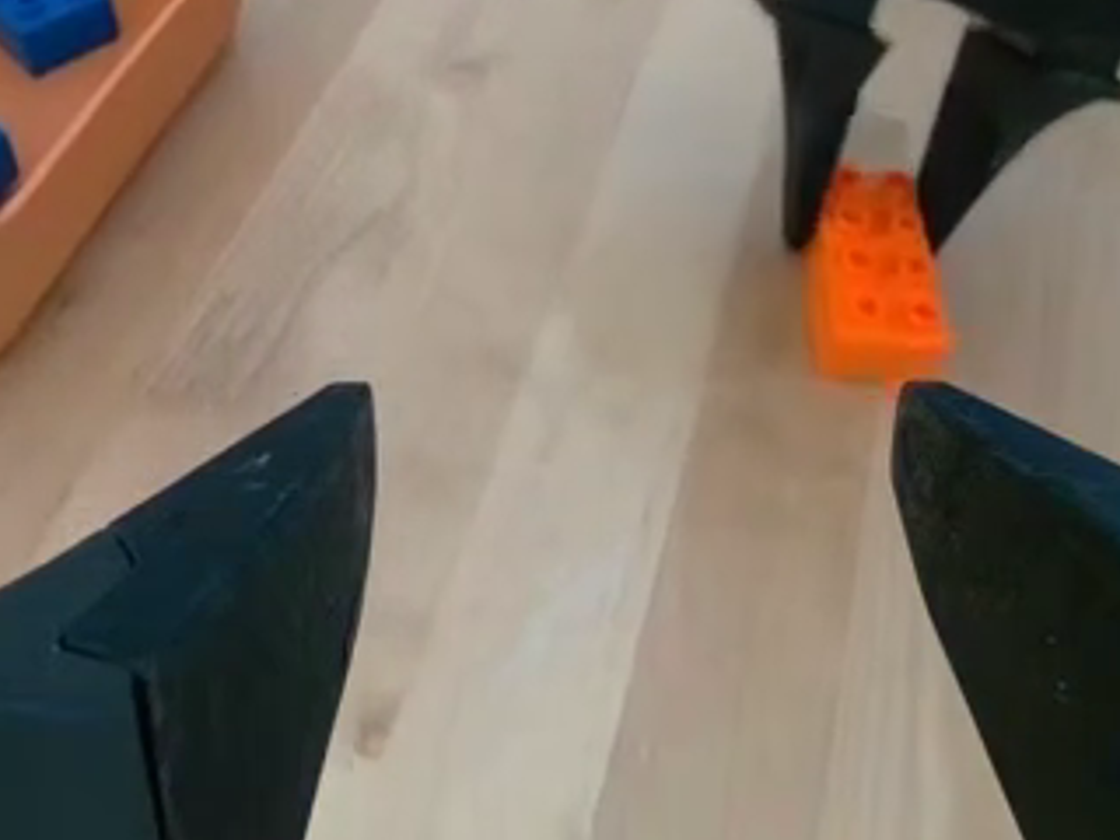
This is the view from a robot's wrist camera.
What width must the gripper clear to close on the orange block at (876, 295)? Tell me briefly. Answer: 3.4 cm, roughly.
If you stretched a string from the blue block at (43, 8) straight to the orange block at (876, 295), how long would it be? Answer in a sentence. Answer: The distance is about 26.4 cm.
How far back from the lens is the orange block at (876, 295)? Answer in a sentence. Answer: It's about 31.3 cm away.
